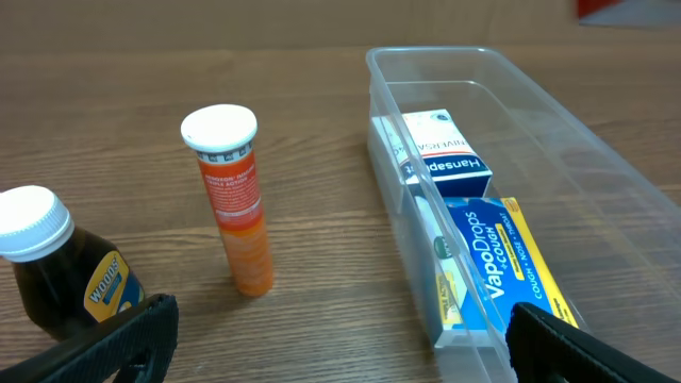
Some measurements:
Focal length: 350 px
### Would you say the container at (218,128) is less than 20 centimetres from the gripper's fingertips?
Yes.

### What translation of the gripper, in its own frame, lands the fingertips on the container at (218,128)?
5.5 centimetres to the left, then 3.0 centimetres up, then 8.0 centimetres forward.

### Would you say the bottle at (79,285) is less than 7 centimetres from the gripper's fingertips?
No.

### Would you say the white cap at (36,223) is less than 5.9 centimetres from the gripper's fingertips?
No.

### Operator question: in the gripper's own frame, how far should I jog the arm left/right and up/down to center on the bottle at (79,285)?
12.9 centimetres to the left, then 4.3 centimetres down.

